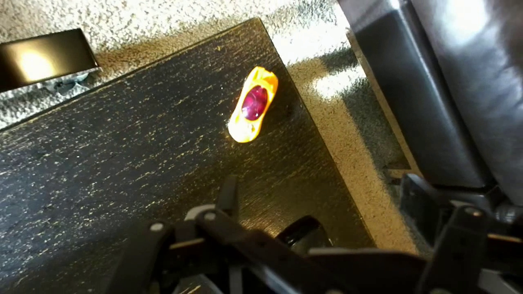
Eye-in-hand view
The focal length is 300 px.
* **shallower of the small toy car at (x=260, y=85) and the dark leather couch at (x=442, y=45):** the small toy car
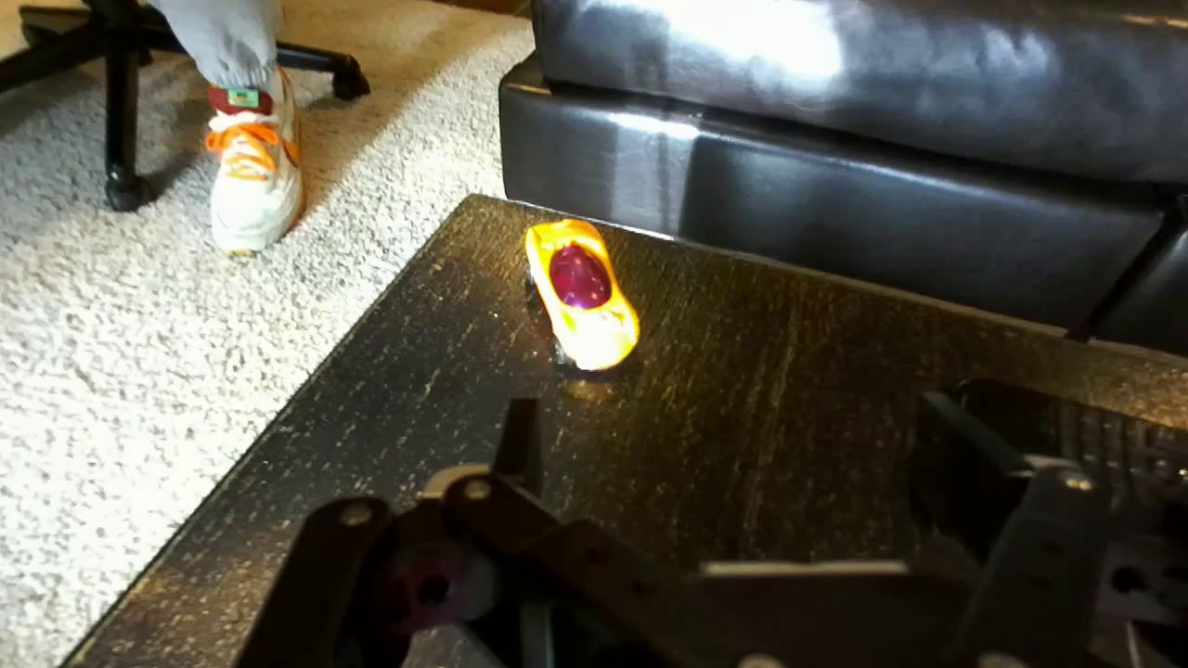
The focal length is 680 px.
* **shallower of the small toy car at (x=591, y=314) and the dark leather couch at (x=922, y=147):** the small toy car
